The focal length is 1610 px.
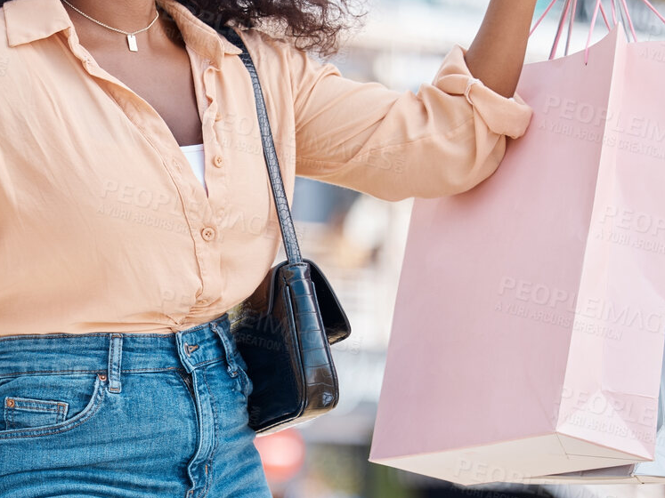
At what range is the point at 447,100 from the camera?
2473mm

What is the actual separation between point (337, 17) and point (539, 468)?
826mm

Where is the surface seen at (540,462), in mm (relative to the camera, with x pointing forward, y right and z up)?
(2420, 307, -317)

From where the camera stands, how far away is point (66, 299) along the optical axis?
2084mm

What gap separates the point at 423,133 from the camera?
96.5 inches

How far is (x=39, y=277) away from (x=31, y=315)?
51mm

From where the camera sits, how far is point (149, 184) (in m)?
2.14

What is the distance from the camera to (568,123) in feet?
8.12

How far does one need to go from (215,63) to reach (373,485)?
1656cm

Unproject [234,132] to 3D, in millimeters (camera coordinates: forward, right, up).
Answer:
(2287, -139, 167)

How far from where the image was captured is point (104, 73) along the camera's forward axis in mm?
2181

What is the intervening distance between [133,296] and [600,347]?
668 millimetres

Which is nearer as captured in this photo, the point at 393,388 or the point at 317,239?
the point at 393,388

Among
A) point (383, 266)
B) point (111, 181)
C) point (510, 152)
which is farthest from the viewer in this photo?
point (383, 266)

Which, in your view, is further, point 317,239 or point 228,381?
point 317,239

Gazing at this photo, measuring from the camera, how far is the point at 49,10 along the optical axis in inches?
87.4

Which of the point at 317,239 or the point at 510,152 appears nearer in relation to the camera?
the point at 510,152

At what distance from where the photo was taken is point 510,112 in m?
2.48

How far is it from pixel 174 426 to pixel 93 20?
0.63 m

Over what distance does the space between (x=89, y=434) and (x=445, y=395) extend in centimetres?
63

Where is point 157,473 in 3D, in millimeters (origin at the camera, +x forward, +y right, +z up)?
(2089, -228, -292)

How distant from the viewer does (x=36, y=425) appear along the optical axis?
203 centimetres

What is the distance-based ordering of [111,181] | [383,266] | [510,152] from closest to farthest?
[111,181] < [510,152] < [383,266]
